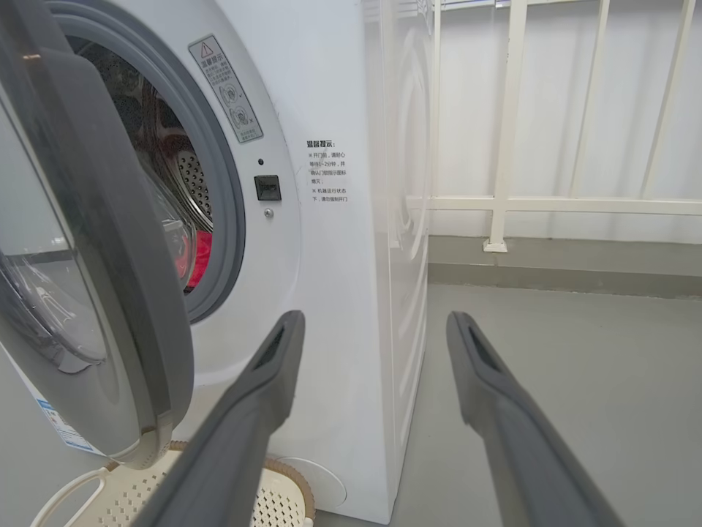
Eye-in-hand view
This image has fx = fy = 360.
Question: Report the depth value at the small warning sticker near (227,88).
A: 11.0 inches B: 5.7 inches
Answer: A

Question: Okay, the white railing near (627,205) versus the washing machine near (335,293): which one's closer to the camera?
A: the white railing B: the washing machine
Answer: B

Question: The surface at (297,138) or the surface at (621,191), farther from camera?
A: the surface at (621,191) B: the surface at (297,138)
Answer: A

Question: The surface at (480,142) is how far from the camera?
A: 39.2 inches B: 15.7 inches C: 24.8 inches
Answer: A

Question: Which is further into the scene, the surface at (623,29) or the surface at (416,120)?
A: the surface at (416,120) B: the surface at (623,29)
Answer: B

